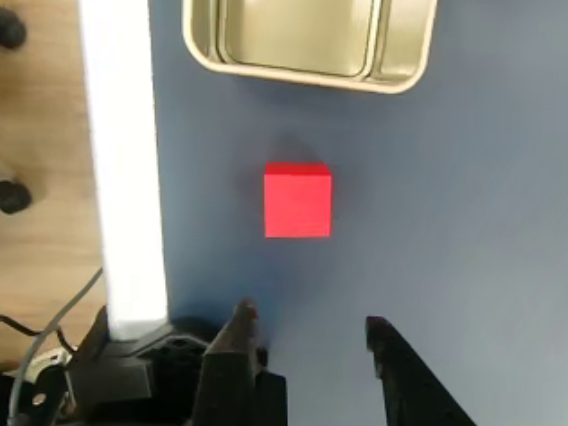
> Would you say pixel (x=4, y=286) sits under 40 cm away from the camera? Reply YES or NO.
NO.
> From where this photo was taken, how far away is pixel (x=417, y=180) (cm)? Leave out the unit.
24
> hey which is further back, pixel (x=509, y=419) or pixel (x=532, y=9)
pixel (x=509, y=419)
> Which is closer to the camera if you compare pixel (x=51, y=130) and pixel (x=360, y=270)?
pixel (x=360, y=270)
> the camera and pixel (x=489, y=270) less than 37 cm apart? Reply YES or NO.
YES.
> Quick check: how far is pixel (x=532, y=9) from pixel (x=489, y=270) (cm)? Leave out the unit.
15
